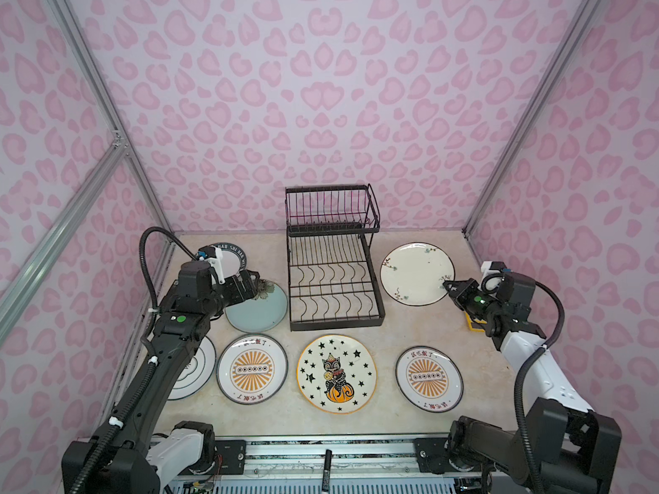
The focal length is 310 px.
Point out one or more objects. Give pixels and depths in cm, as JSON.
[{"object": "cat pumpkin star plate", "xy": [336, 374], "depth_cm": 87.3}, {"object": "black two-tier dish rack", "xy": [334, 280], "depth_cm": 106.3}]
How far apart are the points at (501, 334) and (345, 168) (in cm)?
68.4
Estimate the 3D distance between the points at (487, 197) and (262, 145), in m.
0.807
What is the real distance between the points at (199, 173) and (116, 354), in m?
0.626
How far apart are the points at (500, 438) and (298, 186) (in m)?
0.880
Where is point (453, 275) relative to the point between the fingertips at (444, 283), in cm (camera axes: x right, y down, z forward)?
2.2, -2.1, -0.3
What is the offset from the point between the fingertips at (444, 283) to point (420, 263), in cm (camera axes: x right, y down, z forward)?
-3.9, -5.1, 6.9
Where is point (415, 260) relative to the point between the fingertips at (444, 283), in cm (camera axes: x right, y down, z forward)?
-5.1, -6.0, 7.7
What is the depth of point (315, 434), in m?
0.783
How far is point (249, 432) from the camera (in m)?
0.796
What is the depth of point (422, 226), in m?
1.258
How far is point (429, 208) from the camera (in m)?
1.193
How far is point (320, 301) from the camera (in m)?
1.020
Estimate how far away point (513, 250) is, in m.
1.027
